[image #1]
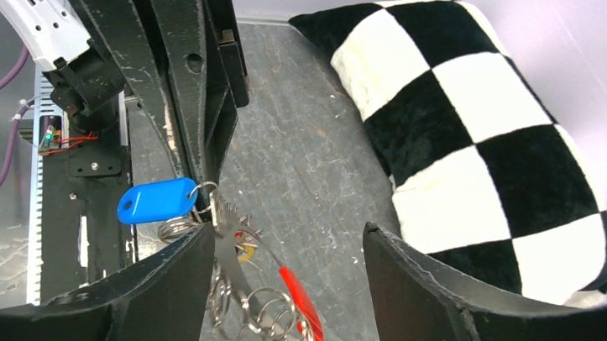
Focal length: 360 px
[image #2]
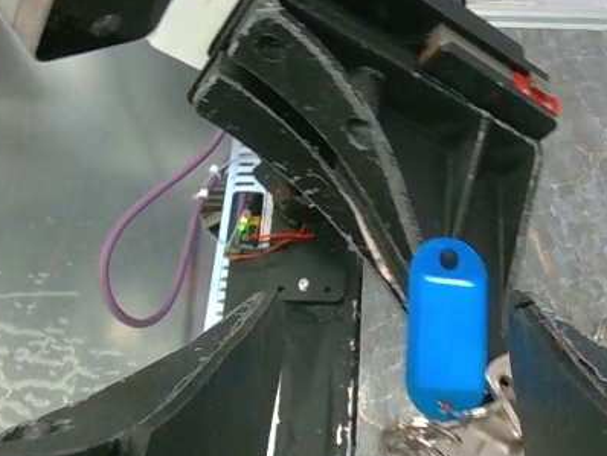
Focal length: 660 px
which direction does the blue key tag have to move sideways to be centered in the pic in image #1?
right

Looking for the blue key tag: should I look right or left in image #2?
right

